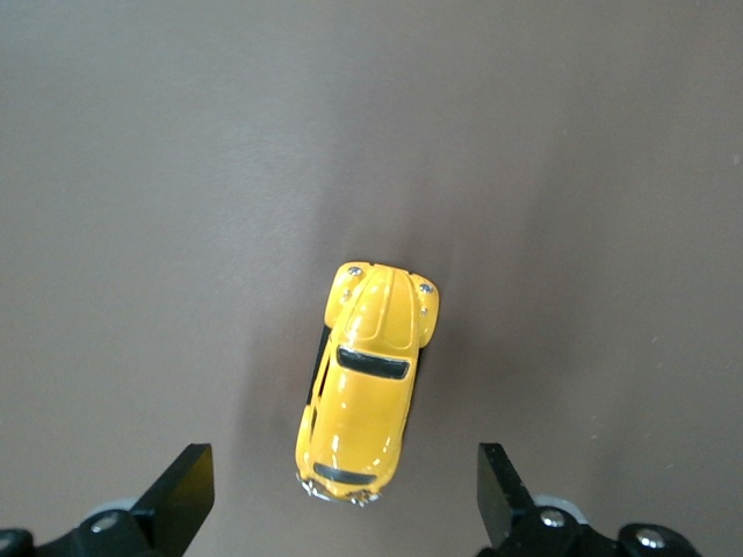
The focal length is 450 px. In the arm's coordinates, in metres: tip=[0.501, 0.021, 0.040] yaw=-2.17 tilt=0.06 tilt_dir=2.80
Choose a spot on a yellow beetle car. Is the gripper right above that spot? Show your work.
Yellow beetle car: at (383, 308)
Where the gripper would land: (348, 433)
Offset right in the image: about 0.015 m
Offset up in the image: about 0.049 m
Image right, in the arm's axes = (cos(yaw), sin(yaw)) = (cos(-2.17), sin(-2.17)) = (-0.564, -0.826)
Image up, in the arm's axes = (-sin(yaw), cos(yaw)) = (0.826, -0.564)
Move = offset right * image right + offset up * image up = 0.015 * (-0.564, -0.826) + 0.049 * (0.826, -0.564) = (0.032, -0.040) m
New position = tip + move = (0.501, 0.021) + (0.032, -0.040) = (0.533, -0.019) m
Length of the move = sqrt(0.032^2 + (-0.040)^2) = 0.051 m
Lined up (within 0.02 m)? 0.051 >= 0.02, so no
